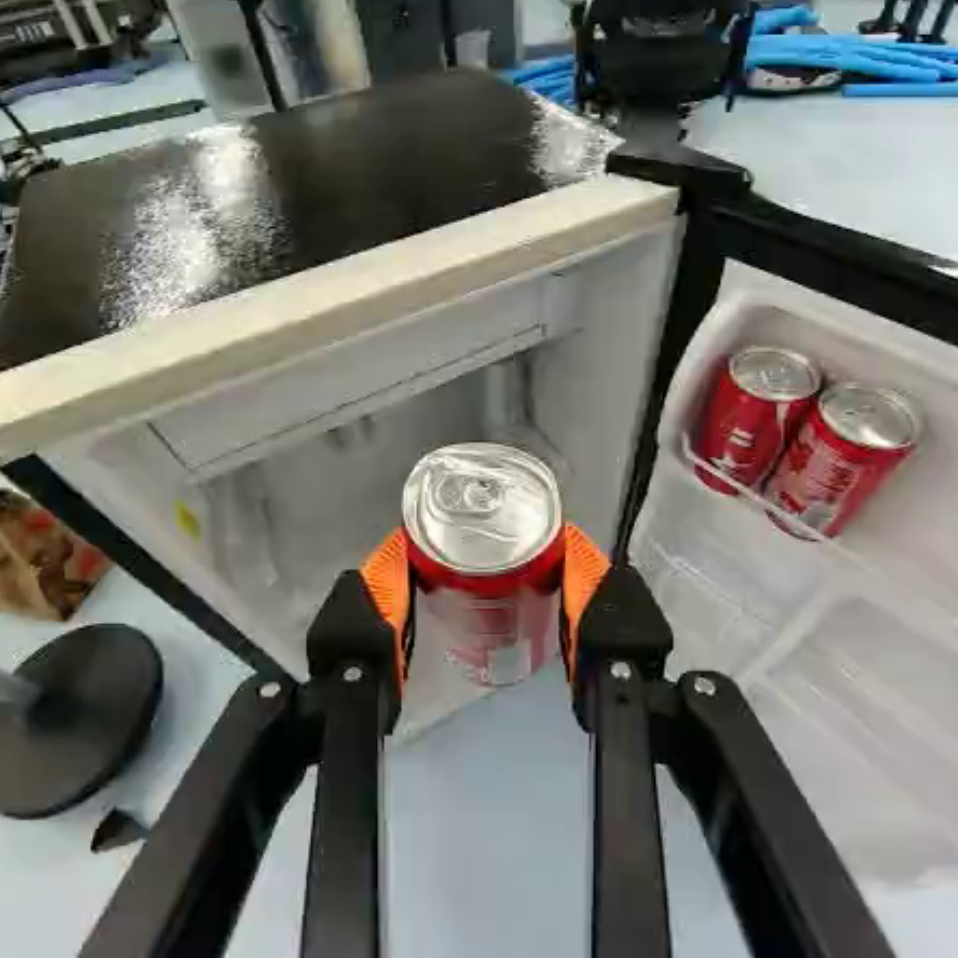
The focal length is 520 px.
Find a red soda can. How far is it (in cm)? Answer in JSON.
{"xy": [767, 385], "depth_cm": 32.4}
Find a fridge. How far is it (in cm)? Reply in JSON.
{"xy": [939, 661], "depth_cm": 35.0}
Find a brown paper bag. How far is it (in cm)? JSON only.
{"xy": [9, 553], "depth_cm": 93.8}
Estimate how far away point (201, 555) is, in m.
0.383
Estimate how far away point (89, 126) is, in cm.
329.3
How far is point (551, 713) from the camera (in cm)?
86.1
